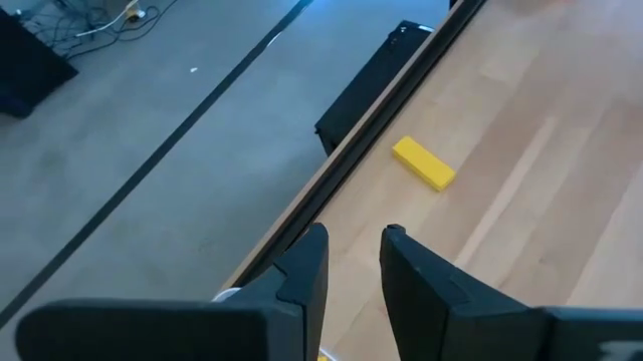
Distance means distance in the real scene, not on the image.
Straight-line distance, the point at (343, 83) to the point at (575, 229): 1.4 m.
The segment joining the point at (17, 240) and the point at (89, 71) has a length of 1.1 m.
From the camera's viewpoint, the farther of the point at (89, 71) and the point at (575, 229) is the point at (89, 71).
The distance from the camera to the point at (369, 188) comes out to 0.4 m.
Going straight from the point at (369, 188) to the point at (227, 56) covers 1.7 m.
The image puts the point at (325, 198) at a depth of 0.4 m.
